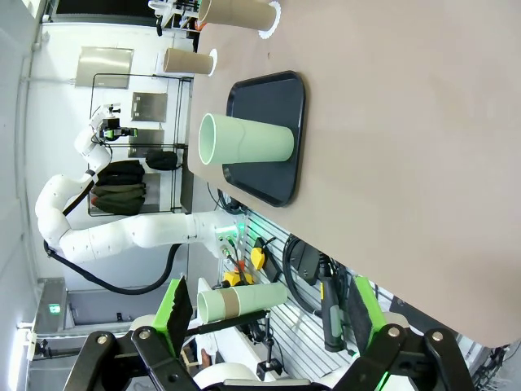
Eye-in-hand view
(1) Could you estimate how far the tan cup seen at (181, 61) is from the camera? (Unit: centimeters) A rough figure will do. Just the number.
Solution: 84
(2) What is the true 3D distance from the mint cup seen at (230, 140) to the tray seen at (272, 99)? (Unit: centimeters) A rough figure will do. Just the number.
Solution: 19
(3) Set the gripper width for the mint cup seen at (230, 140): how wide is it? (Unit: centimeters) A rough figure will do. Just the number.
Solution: 7
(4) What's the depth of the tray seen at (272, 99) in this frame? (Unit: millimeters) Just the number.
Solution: 592
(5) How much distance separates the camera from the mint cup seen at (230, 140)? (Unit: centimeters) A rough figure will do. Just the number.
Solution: 46
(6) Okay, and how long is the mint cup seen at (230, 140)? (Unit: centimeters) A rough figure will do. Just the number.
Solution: 17
